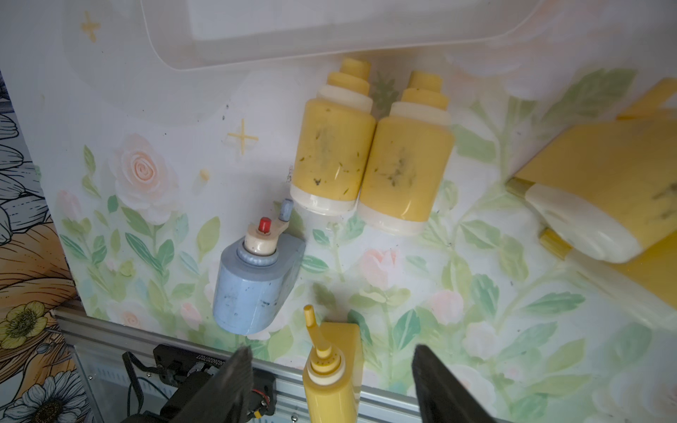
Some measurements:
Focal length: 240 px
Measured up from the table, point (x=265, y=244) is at 62 mm.
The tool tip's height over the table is 153 mm.
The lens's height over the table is 224 mm.
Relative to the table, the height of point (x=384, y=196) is 83 mm.
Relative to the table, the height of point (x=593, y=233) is 85 mm.
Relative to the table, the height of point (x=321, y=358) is 65 mm.
